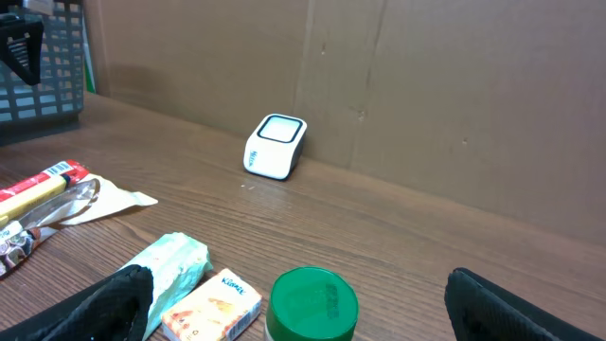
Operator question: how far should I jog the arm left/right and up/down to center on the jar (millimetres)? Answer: Right by 9 mm, down by 106 mm.
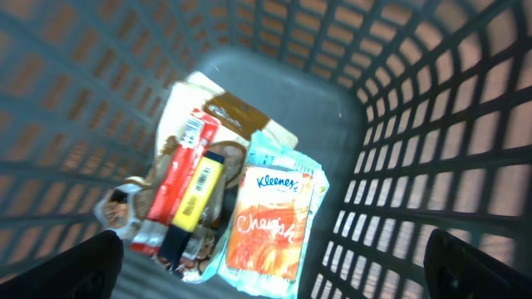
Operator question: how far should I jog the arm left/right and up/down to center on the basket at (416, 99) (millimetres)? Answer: Right by 135 mm, up by 7 mm.
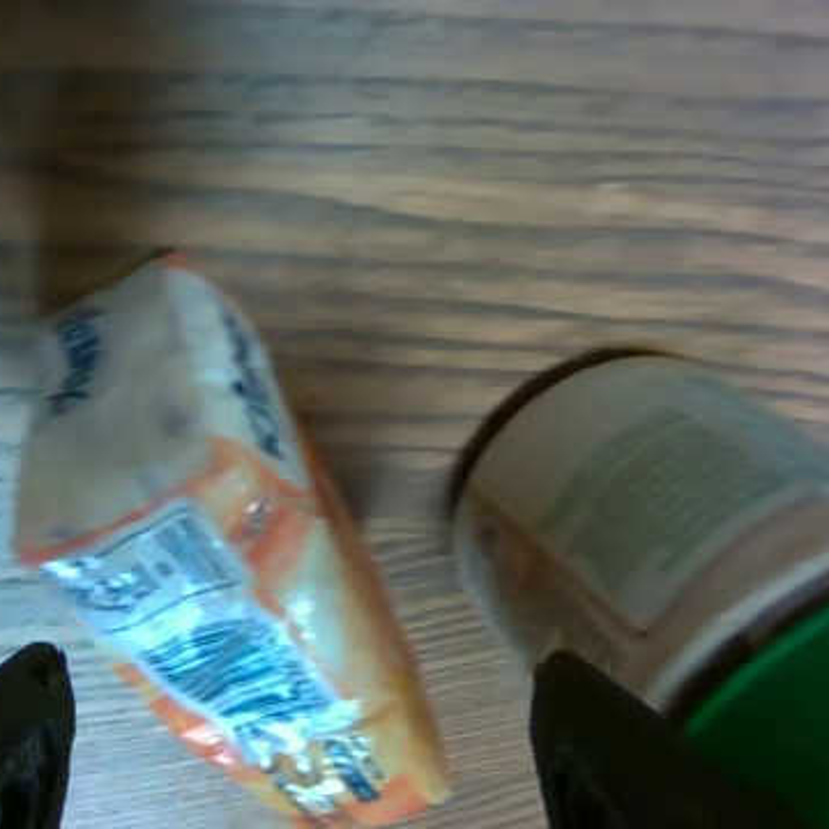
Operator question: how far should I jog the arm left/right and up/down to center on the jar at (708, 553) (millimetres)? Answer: Right by 54 mm, up by 12 mm.
